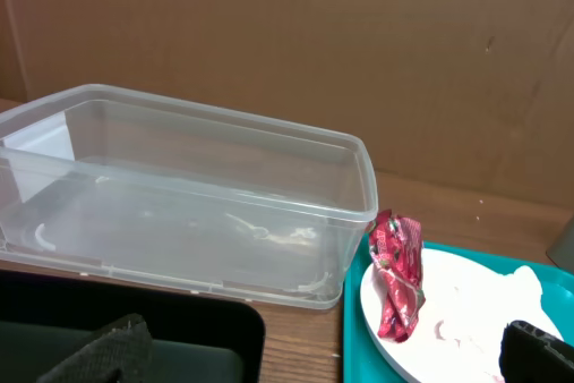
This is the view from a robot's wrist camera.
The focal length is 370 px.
[request] Find the left/right offset of the red wrapper at (395, 231) relative to the tips of the gripper. I need it in cm.
[reply] Right: 6.8 cm
[request] How far does the TCP still need to travel forward to reach the level of the black tray at (33, 312) (cm)?
[reply] ~12.1 cm
[request] Does the end effector need a leftward or rightward shift to align with the black tray at (33, 312)?
[reply] Left
[request] Along the viewing direction, how far away is the red wrapper at (395, 231) (cm)?
[reply] ~36.6 cm
